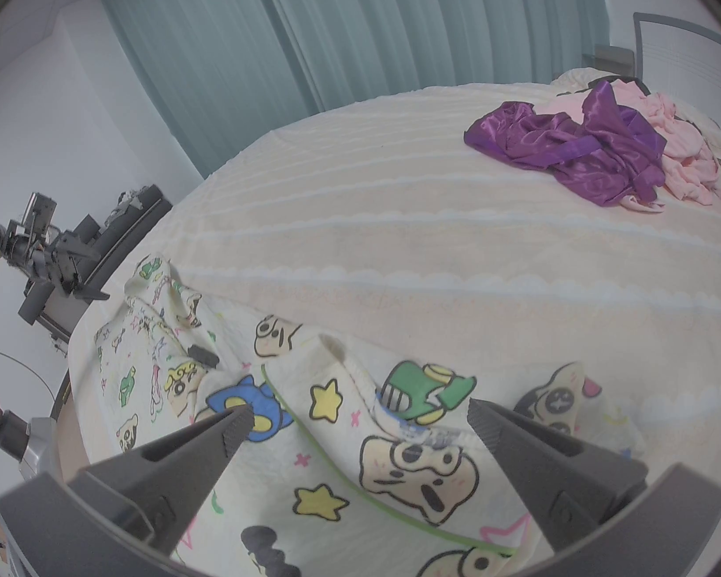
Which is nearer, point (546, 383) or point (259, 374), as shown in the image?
point (546, 383)

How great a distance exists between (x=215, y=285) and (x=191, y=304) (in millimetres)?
54

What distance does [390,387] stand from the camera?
11.8cm

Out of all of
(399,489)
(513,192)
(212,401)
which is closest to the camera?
(399,489)

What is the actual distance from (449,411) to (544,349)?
6.4 centimetres

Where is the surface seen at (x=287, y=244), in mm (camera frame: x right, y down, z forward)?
(-79, -48, 239)

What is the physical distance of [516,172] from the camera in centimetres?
21.1

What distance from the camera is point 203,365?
0.130 m

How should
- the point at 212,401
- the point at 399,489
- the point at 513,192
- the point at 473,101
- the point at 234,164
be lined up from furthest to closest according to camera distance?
the point at 234,164 > the point at 473,101 > the point at 513,192 > the point at 212,401 > the point at 399,489

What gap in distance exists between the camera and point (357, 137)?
44.3cm

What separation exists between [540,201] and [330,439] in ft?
0.837

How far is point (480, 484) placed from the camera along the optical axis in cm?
7.6

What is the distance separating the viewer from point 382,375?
123 mm

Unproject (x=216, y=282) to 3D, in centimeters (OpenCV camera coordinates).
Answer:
(-16.9, -0.8, 24.0)

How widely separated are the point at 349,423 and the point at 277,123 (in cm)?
184.7

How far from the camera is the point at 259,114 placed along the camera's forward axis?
1.307 metres

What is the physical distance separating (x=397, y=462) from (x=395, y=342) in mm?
66

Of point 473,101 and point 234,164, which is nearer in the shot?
point 473,101

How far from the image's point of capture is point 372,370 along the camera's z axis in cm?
12.7

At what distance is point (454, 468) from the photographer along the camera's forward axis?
8.4 cm

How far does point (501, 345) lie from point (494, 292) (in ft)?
0.120

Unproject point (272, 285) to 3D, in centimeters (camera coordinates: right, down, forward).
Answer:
(-8.1, -0.3, 20.2)

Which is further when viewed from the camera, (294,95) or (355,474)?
(294,95)
